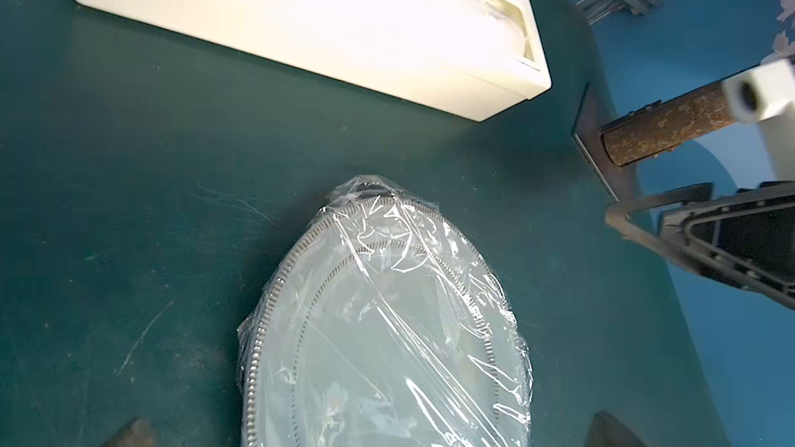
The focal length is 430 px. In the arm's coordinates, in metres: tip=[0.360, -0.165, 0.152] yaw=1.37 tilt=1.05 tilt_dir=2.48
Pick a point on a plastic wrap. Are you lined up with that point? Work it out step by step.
Plastic wrap: pixel (389, 334)
Going straight down, the gripper lands at: (183, 392)
Offset right in the picture ≈ 0.118 m
Offset up in the picture ≈ 0.028 m
Picture right, in the arm's axes = (cos(yaw), sin(yaw)) = (cos(1.37), sin(1.37)) = (0.199, 0.980)
Picture up, in the arm's axes = (-sin(yaw), cos(yaw)) = (-0.980, 0.199)
Move = offset right × picture right + offset up × picture up = 0.118 × (0.199, 0.980) + 0.028 × (-0.980, 0.199) = (-0.004, 0.121) m
New position = tip + move = (0.360, -0.165) + (-0.004, 0.121) = (0.356, -0.044) m
Length of the move = √((-0.004)² + 0.121²) = 0.121 m
Lined up (within 0.02 m)? 0.121 ≥ 0.02, so no
